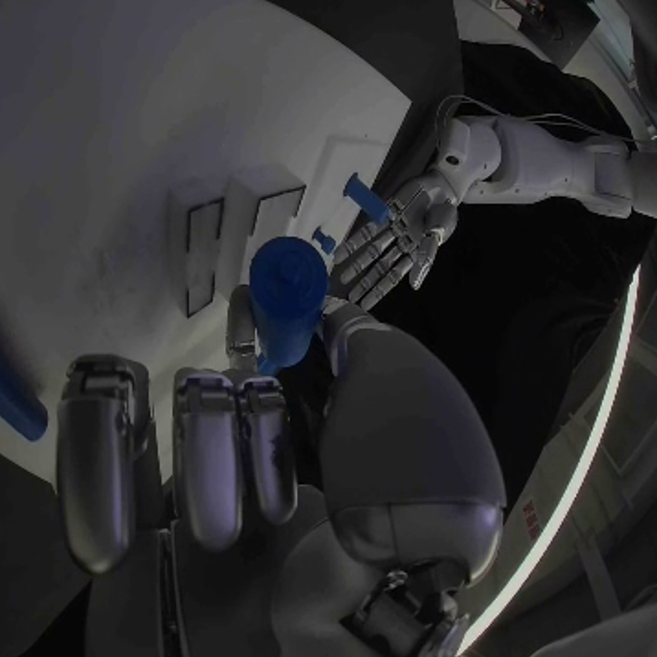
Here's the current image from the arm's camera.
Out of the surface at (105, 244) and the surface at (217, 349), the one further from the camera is the surface at (217, 349).
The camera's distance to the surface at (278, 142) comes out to 11.4 cm.
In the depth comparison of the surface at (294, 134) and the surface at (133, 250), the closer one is the surface at (133, 250).
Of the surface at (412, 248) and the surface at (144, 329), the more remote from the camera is the surface at (412, 248).
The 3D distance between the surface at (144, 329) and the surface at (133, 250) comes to 4.6 cm.
